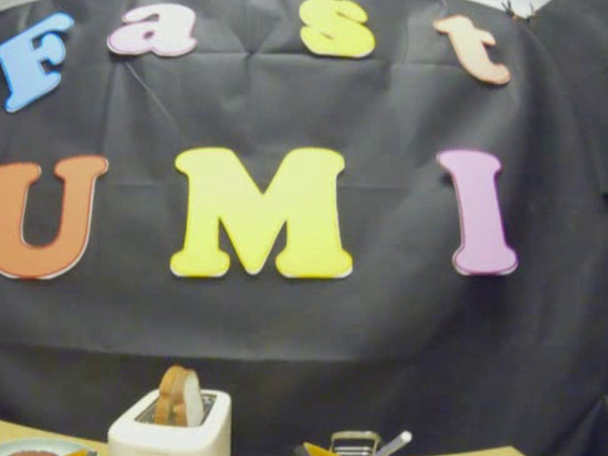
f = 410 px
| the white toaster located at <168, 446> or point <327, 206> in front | white toaster located at <168, 446> |
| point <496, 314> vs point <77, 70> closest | point <496, 314> |
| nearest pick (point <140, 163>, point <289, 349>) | point <289, 349> |
